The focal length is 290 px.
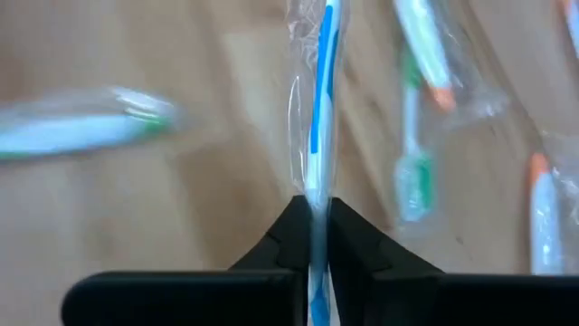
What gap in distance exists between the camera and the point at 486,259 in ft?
0.473

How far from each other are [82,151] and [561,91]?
0.248m

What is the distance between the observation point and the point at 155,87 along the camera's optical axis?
136 mm

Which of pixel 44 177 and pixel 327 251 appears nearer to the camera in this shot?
pixel 327 251

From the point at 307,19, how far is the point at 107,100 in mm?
104

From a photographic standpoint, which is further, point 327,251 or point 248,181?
point 248,181

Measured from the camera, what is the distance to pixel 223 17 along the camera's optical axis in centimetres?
14.5

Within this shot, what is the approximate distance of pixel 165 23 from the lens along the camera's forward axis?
0.141m

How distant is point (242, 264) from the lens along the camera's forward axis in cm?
6.2

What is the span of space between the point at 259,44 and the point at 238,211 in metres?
0.082

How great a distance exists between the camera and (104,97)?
13.3cm

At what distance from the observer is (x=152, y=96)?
0.136 meters

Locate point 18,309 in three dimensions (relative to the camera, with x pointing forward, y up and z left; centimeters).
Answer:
(11.9, -5.8, 11.1)

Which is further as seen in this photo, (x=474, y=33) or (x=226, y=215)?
(x=474, y=33)

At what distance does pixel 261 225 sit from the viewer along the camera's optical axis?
0.440 feet

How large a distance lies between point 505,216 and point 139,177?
17.9 centimetres

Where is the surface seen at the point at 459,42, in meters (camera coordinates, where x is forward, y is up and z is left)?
(0.159, 0.068, -0.092)

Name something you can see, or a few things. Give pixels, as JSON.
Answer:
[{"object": "clear plastic wrapper", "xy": [319, 108]}]
